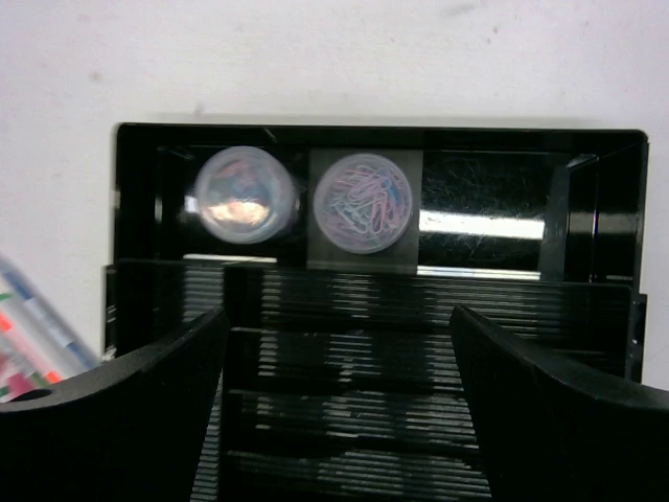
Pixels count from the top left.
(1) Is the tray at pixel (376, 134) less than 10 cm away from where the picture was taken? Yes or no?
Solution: No.
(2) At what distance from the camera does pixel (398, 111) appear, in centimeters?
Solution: About 29.2 cm.
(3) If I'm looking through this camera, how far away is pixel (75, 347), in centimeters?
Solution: About 32.4 cm.
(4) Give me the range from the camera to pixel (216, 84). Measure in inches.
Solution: About 12.1 in.
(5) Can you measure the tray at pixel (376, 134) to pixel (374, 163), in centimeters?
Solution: About 2.4 cm.
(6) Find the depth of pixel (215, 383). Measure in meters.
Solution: About 0.137 m.
